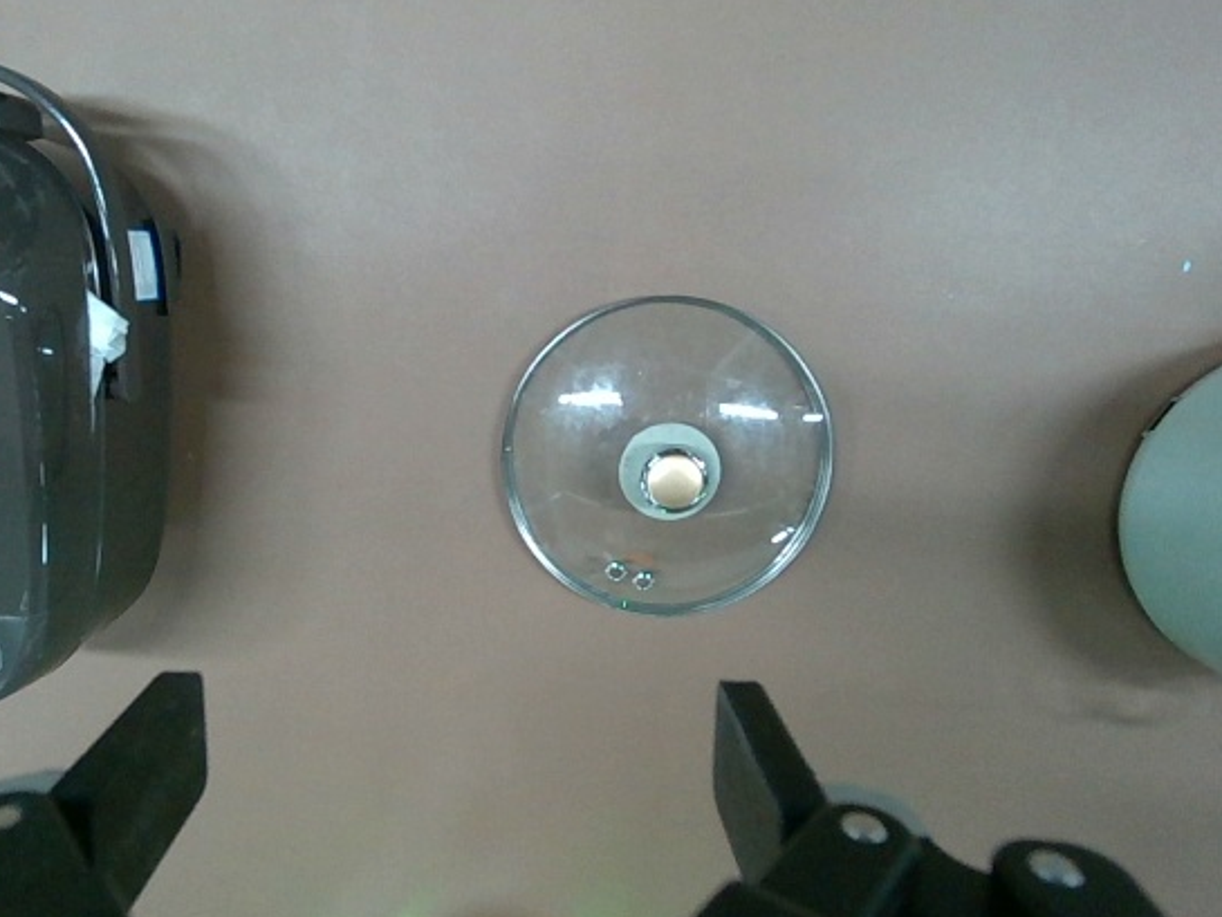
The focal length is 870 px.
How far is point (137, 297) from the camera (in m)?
0.54
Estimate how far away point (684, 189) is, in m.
0.61
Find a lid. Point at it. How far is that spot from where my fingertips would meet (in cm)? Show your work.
Where the fingertips would meet: pixel (461, 728), depth ≈ 16.4 cm
Lid: pixel (667, 429), depth ≈ 61.0 cm
Forward = object depth - fingertip depth = 61.0 - 16.4 = 44.6 cm
Right of the fingertips ≈ 11.6 cm
Down from the fingertips ≈ -4.2 cm
Straight-line distance = √(forward² + right² + down²) = √(44.6² + 11.6² + (-4.2)²) = 46.3 cm
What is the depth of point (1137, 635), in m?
0.64
